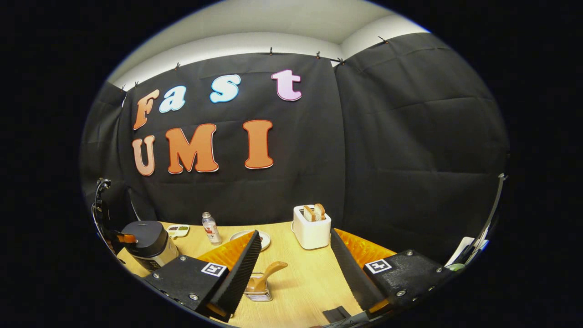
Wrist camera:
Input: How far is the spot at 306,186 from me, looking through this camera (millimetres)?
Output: 890 mm
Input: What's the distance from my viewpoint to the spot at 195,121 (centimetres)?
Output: 68.2 cm
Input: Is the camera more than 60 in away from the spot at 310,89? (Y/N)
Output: N
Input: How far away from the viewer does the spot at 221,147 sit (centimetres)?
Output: 74.7 cm
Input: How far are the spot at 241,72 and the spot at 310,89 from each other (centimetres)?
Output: 48.0 cm
